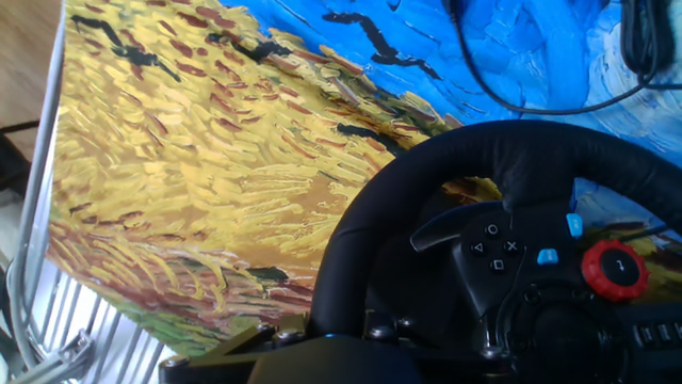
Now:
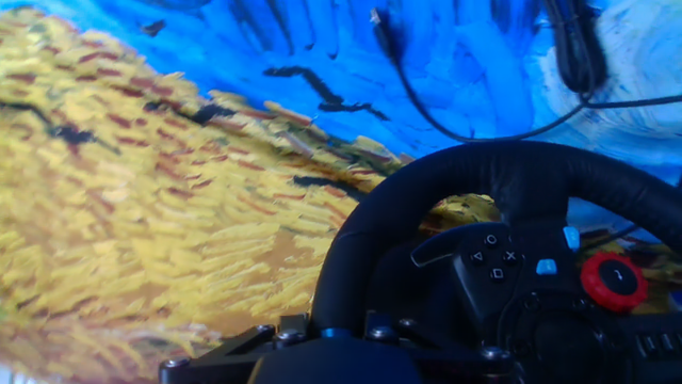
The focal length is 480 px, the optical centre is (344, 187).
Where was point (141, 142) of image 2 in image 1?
[200, 71]
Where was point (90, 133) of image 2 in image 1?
[153, 57]
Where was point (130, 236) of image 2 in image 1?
[179, 160]
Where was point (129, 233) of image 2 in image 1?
[178, 157]
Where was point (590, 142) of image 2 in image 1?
[643, 128]
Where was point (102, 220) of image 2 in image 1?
[155, 141]
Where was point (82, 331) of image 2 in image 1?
[124, 242]
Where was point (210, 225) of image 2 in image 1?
[253, 160]
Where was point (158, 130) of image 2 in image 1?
[216, 62]
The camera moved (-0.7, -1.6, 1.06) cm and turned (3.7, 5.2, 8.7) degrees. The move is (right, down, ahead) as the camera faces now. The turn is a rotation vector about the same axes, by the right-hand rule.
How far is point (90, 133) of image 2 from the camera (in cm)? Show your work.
In image 1: (153, 57)
Lens distortion: small
With the camera's turn undone = (153, 57) rotated by (-3.7, -5.2, -8.7) degrees = (88, 119)
Disparity in y = 119 − 133 = -14 px
Pixels from centre = 119 − 187 = -68 px
Depth = (focal length × move down − pixels from centre × move ahead) / disparity = (480 × (-1.6) − (-68) × 1.06) / (-14) = (-768 − (-72.08)) / (-14) = -695.92 / (-14) = 49.7 cm
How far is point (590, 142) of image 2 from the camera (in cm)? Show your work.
In image 1: (643, 128)
Lens distortion: small
With the camera's turn undone = (643, 128) rotated by (-3.7, -5.2, -8.7) degrees = (574, 123)
Disparity in y = 123 − 142 = -19 px
Pixels from centre = 123 − 187 = -64 px
Depth = (focal length × move down − pixels from centre × move ahead) / disparity = (480 × (-1.6) − (-64) × 1.06) / (-19) = (-768 − (-67.84)) / (-19) = -700.16 / (-19) = 36.9 cm
